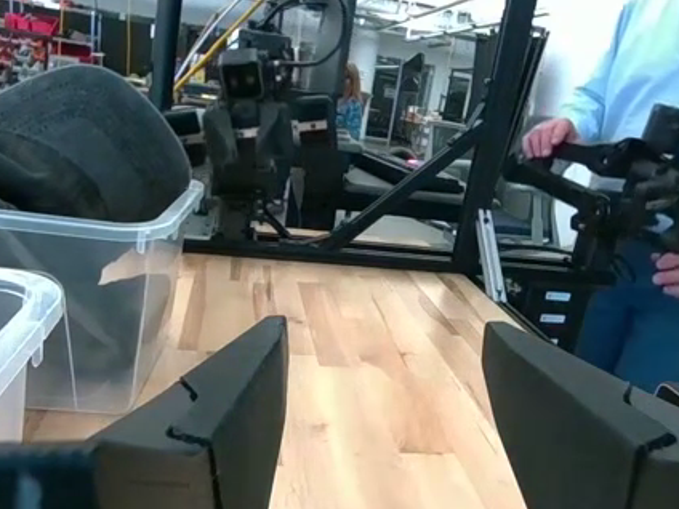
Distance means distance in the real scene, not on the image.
the spot at column 401, row 397–the spot at column 444, row 204 distance	49 cm
farther from lens, the spot at column 183, row 484 or the spot at column 554, row 440	the spot at column 554, row 440
deeper of the spot at column 157, row 122 and the spot at column 578, row 444	the spot at column 157, row 122
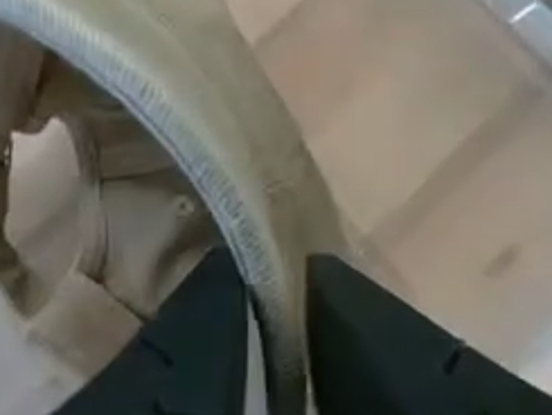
the spot at column 429, row 19–the spot at column 424, row 210 distance	10 cm
farther from lens, the spot at column 127, row 402 or the spot at column 521, row 235	the spot at column 521, row 235
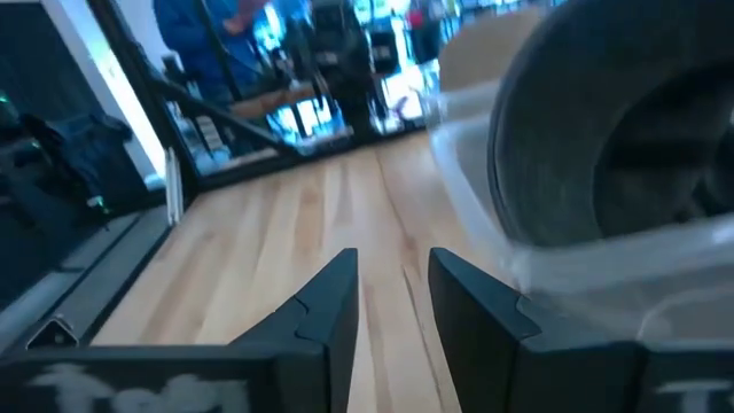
the spot at column 156, row 236–the spot at column 526, row 313 distance	68 cm
farther from lens, the spot at column 156, row 236 or the spot at column 481, row 130	the spot at column 156, row 236
